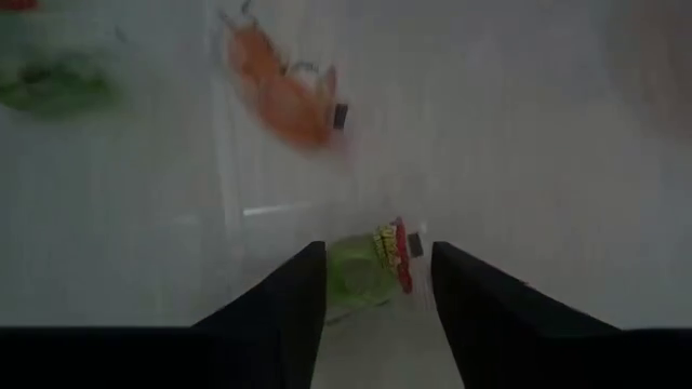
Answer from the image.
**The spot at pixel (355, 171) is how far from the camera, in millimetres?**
Estimated at 133 millimetres.

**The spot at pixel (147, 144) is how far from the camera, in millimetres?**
Estimated at 133 millimetres.

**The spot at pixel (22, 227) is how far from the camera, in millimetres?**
Estimated at 128 millimetres.

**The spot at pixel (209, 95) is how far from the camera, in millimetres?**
Estimated at 135 millimetres.

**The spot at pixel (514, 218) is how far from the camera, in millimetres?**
Estimated at 132 millimetres.

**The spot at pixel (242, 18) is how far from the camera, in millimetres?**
Estimated at 139 millimetres.

